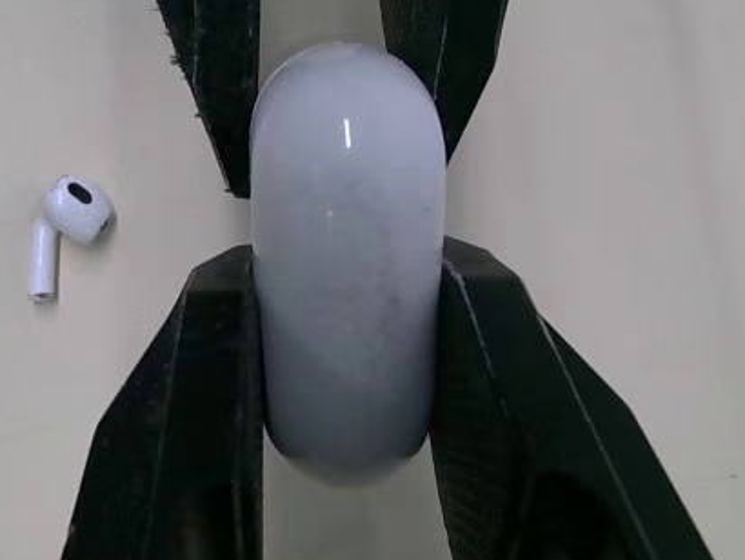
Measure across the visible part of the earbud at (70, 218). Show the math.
Actual size ≈ 2.6 cm
Edge pixels: (30, 273), (96, 184)
Size in the image = √((96 − 30)² + (273 − 184)²) = 111 px
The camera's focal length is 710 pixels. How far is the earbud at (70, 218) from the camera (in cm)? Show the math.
Depth = focal length × actual size / size in the image = 710 × 2.6 / 111 = 16.6 cm
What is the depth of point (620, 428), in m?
0.063
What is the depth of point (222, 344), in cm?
6.9
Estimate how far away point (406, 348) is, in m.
0.074
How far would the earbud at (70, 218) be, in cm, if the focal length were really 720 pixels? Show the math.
Depth = focal length × actual size / size in the image = 720 × 2.6 / 111 = 16.9 cm
